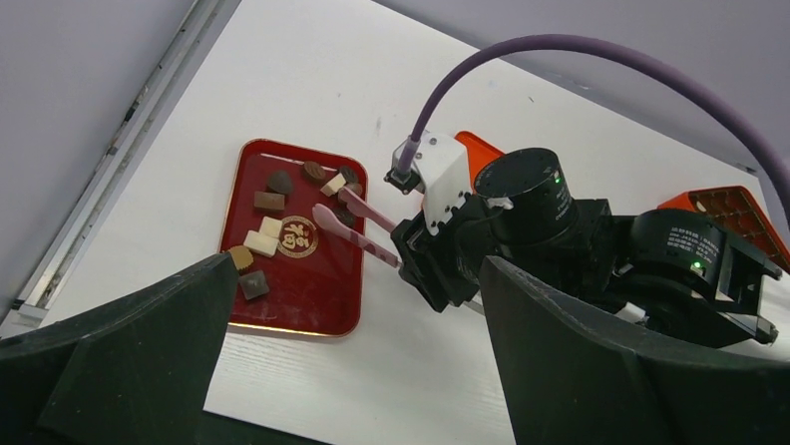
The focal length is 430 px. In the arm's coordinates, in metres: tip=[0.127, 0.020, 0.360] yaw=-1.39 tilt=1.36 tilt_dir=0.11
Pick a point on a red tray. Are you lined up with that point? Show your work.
Red tray: at (309, 304)
Spot straight below the gripper: (269, 373)
Offset right in the picture ≈ 0.038 m
Offset up in the picture ≈ 0.078 m
Picture right, in the arm's axes = (cos(yaw), sin(yaw)) = (cos(-1.39), sin(-1.39)) = (0.180, -0.984)
Picture up, in the arm's axes = (-sin(yaw), cos(yaw)) = (0.984, 0.180)
Move = offset right * picture right + offset up * picture up = 0.038 * (0.180, -0.984) + 0.078 * (0.984, 0.180) = (0.084, -0.023) m
New position = tip + move = (0.127, 0.020) + (0.084, -0.023) = (0.211, -0.003) m
Distance to move = sqrt(0.084^2 + (-0.023)^2) = 0.087 m
Lined up (within 0.02 m)? 0.087 >= 0.02, so no
